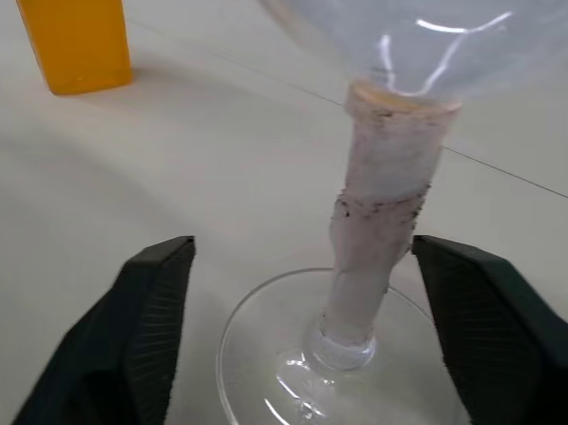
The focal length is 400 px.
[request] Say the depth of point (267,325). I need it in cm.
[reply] Roughly 13.1 cm from the viewpoint.
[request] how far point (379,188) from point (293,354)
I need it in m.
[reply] It comes to 0.070 m.
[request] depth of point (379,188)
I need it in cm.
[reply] Point (379,188) sits about 7.7 cm away.
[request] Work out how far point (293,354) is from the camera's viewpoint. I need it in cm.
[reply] Somewhere near 12.4 cm.
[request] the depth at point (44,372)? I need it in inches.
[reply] It's 2.3 in away.
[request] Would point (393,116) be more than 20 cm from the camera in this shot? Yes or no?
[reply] no
